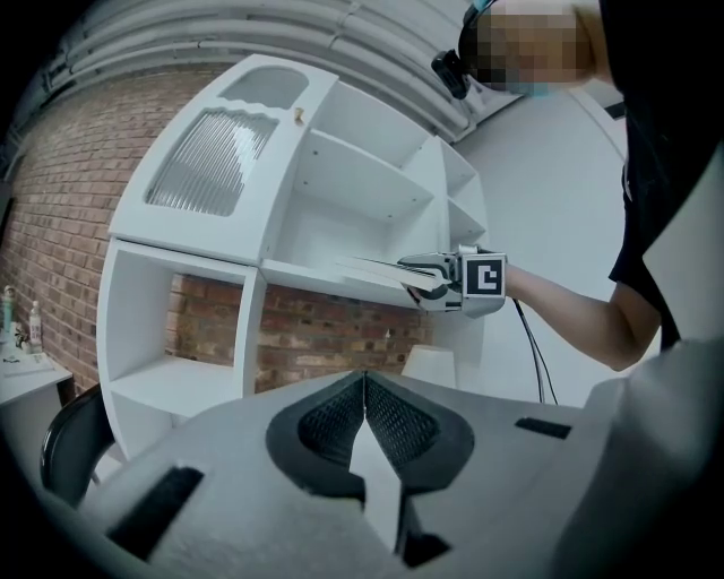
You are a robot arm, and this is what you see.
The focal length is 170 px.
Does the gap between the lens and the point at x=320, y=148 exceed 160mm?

Yes

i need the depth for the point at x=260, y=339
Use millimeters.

477mm

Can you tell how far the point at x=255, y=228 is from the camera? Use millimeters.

223mm

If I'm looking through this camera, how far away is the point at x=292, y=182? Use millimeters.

399mm

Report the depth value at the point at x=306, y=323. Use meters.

0.549m

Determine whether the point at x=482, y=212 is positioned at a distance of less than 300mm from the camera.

No

